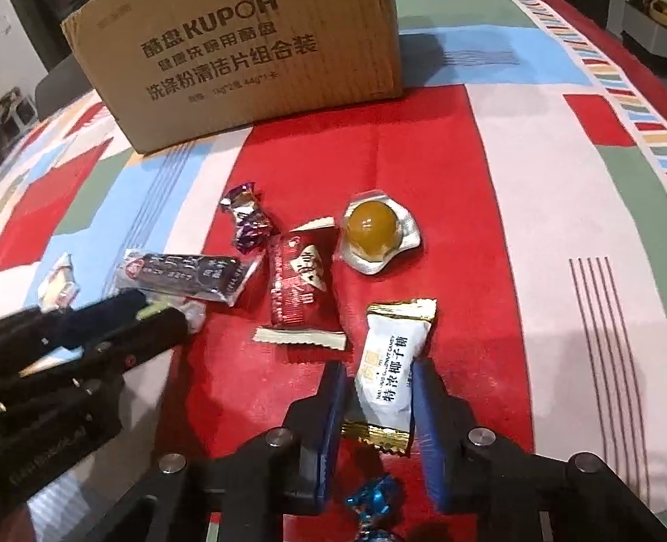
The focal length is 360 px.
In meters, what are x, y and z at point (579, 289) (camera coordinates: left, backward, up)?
(-0.101, -0.123, -0.008)

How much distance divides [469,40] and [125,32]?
28.5cm

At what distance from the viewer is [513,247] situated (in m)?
0.142

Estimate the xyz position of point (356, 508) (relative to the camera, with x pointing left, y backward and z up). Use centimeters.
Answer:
(-0.5, -9.9, -7.8)

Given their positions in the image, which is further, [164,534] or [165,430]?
[165,430]

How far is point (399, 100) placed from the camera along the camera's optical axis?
0.732 ft

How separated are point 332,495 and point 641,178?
220mm

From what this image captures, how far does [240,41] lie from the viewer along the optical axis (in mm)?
188

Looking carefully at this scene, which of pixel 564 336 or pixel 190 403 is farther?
pixel 190 403

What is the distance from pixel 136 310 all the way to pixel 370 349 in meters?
0.127

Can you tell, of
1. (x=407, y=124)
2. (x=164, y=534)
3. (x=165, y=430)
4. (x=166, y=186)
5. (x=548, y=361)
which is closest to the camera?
(x=164, y=534)

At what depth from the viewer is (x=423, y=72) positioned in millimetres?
239

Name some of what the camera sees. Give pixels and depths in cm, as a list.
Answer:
- purple foil candy (249, 221): 16.8 cm
- white coconut candy packet (392, 367): 12.0 cm
- red packet (299, 288): 13.9 cm
- box (252, 42): 18.8 cm
- yellow jelly cup (372, 227): 15.2 cm

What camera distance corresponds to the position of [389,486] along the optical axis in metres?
0.100

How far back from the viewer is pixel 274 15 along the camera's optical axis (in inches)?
6.76

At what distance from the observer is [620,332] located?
108mm

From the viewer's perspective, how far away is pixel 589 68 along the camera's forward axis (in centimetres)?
20.5

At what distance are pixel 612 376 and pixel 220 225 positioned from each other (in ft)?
0.678
